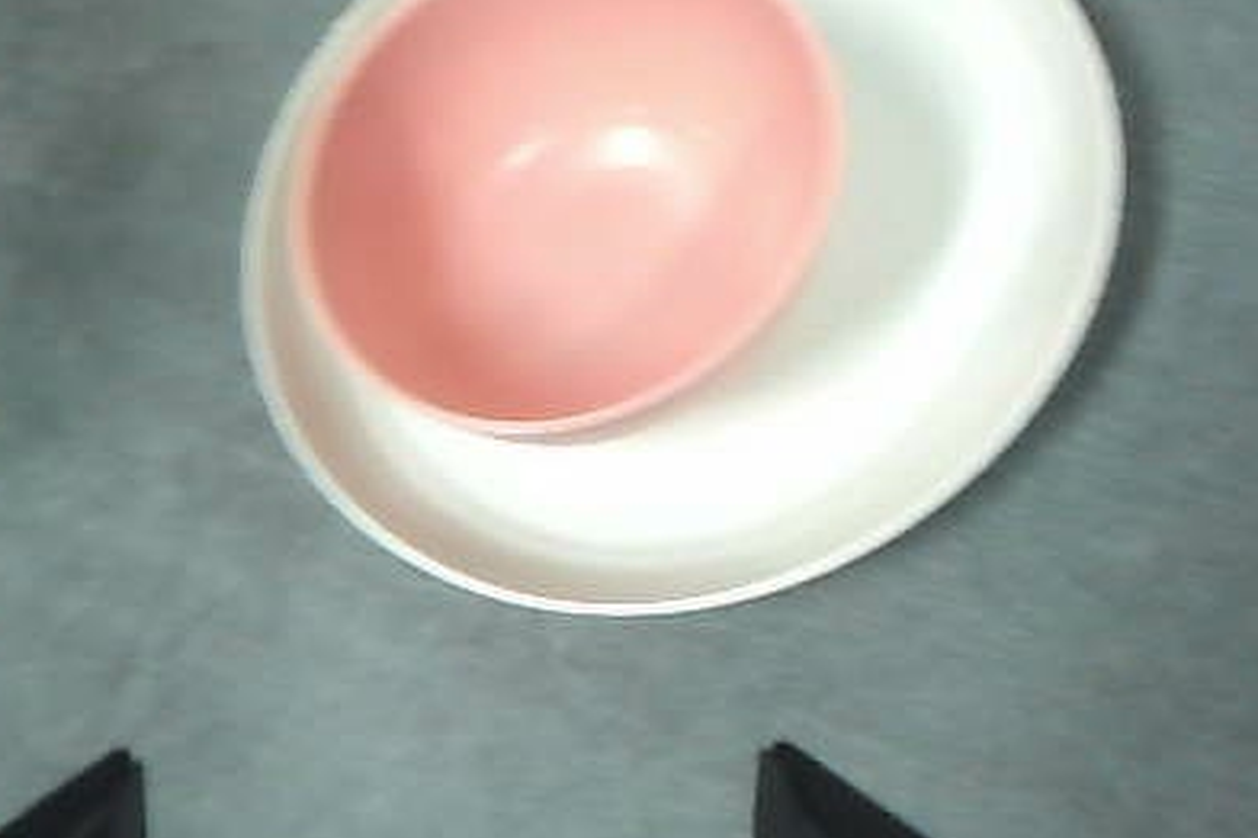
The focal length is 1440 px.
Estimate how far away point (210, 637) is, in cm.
36.4
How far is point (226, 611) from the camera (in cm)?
36.5
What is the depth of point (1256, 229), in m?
0.318
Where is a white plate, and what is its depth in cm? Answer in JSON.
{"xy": [935, 325], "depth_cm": 33.2}
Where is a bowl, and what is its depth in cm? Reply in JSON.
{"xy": [569, 165], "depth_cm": 37.8}
